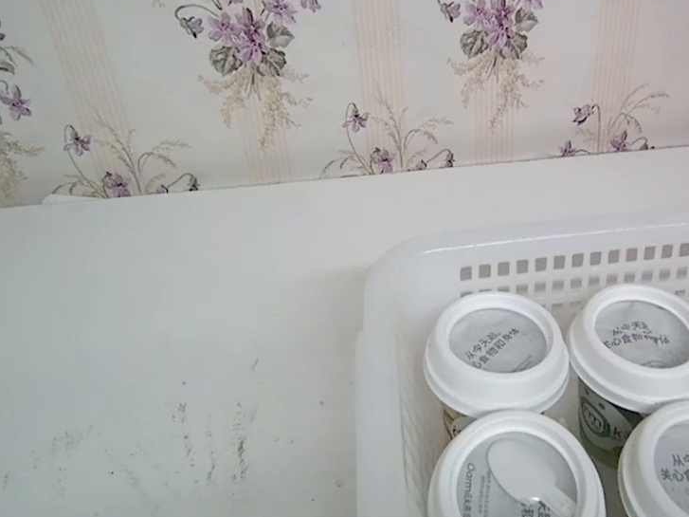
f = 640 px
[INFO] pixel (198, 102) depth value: 23 in
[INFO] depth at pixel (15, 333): 19 in
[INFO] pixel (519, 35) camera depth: 21 in
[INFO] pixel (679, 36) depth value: 21 in
